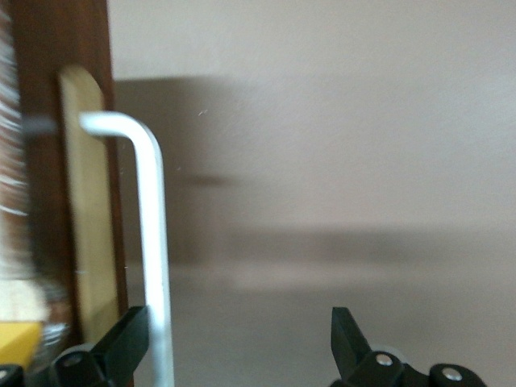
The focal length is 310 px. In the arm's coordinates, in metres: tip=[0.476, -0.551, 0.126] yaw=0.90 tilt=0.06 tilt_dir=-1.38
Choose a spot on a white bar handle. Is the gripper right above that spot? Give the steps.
White bar handle: at (97, 122)
Where the gripper would land: (255, 243)
Error right in the picture ≈ -0.062 m
Error up in the picture ≈ 0.100 m
Picture right, in the arm's axes = (cos(yaw), sin(yaw)) = (cos(0.90), sin(0.90)) = (0.622, 0.783)
Picture up, in the arm's axes = (-sin(yaw), cos(yaw)) = (-0.783, 0.622)
Move = error right × picture right + error up × picture up = -0.062 × (0.622, 0.783) + 0.100 × (-0.783, 0.622) = (-0.117, 0.014) m
Target = tip + move = (0.476, -0.551) + (-0.117, 0.014) = (0.359, -0.537) m
Length of the move = √((-0.117)² + 0.014²) = 0.118 m
Lined up (within 0.02 m)? 0.118 ≥ 0.02, so no
